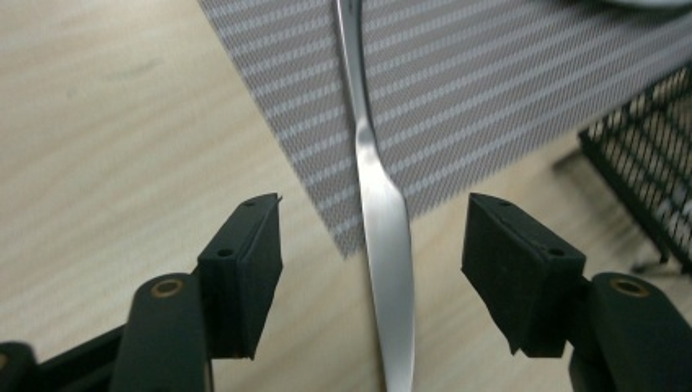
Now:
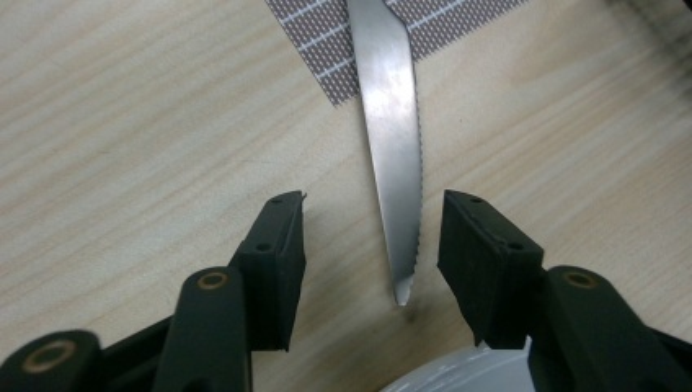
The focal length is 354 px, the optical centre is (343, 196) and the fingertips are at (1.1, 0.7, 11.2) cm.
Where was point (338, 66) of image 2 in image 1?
[339, 197]
